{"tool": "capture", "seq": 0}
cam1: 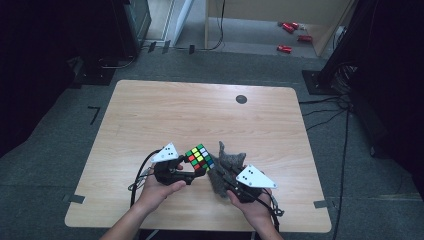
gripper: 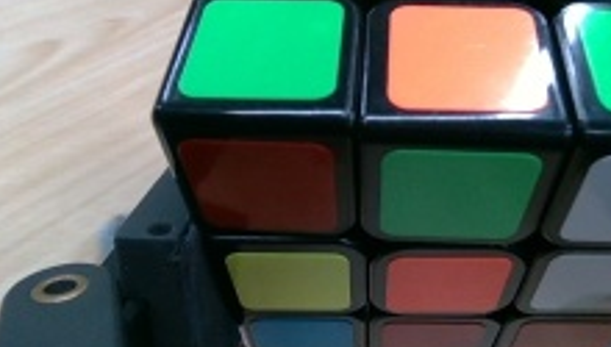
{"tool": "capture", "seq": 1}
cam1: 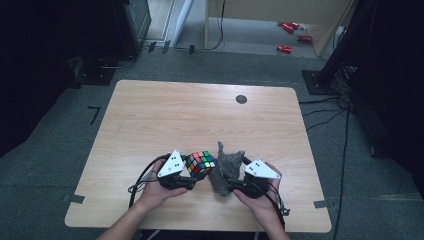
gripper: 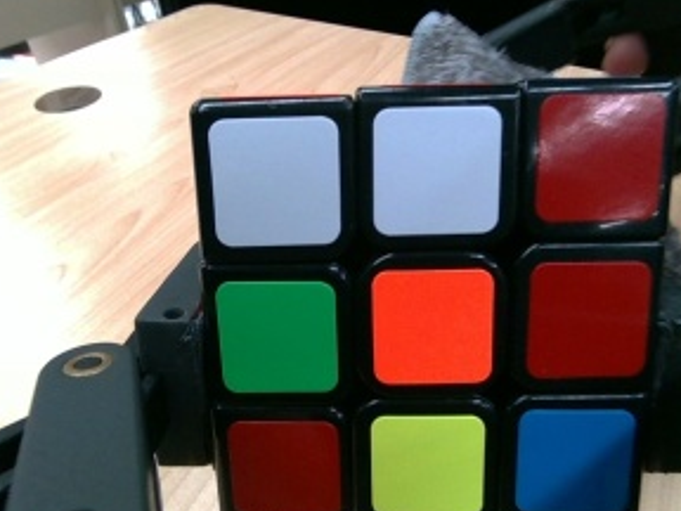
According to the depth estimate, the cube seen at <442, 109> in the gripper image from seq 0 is 5.1cm from the camera.
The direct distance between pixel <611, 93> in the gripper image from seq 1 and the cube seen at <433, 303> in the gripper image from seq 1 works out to 3.3cm.
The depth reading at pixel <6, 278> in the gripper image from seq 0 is 19.6cm.
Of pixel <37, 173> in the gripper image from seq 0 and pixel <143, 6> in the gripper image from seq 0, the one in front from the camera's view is pixel <37, 173> in the gripper image from seq 0.
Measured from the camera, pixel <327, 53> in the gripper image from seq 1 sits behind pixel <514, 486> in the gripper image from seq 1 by 39.9cm.
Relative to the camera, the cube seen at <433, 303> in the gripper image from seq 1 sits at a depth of 6.7cm.
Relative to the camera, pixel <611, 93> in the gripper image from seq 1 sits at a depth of 6.1cm.
